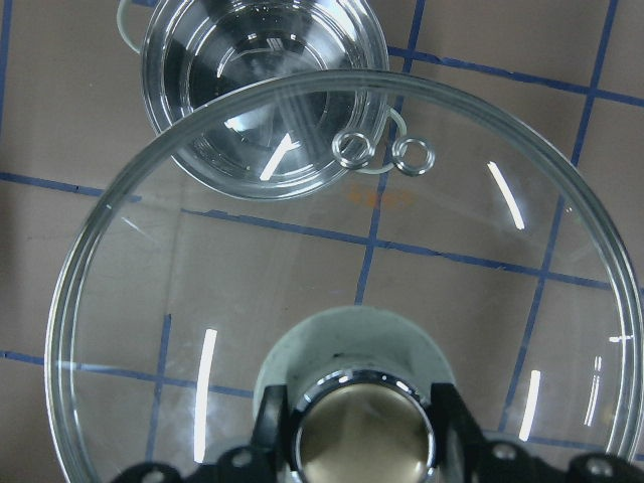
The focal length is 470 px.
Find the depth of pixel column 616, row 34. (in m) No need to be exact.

Approximately 0.57m.

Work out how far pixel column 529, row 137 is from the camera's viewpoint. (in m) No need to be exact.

Its depth is about 0.20m.

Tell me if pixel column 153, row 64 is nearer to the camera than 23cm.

no

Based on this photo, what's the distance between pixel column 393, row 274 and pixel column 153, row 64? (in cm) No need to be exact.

I'd say 36cm.

